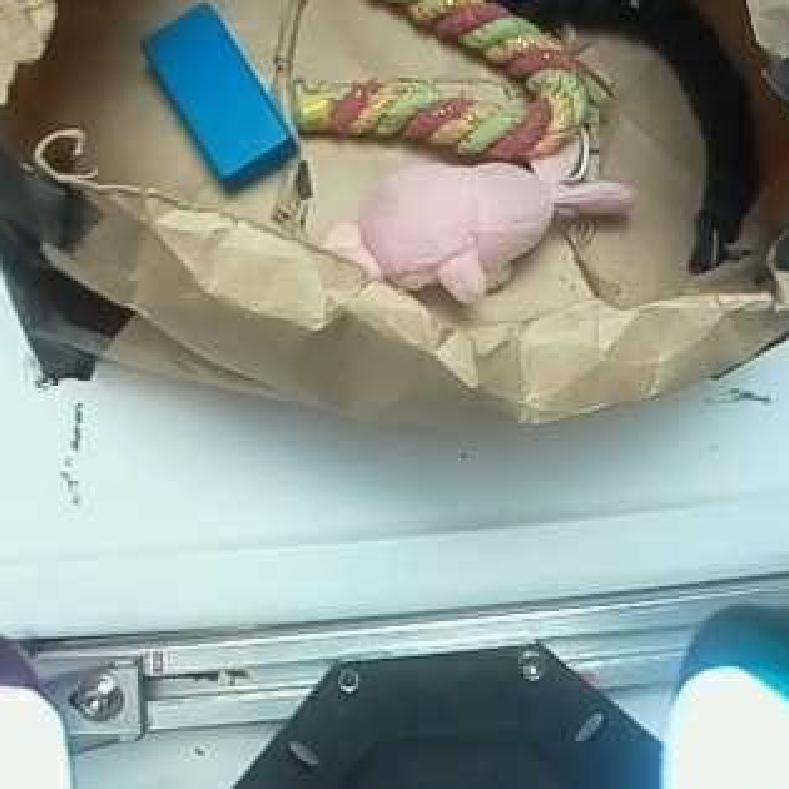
Q1. How broad is the blue block, in centimeters? Round it. Digits only.
A1. 3

Q2. Can you tell me whether the paper bowl or the blue block is closer to the camera?
A2. paper bowl

Q3. What is the true 3D distance from the blue block @ (221, 93) to the paper bowl @ (329, 319), in centimeters? Round it. Digits only.
A3. 14

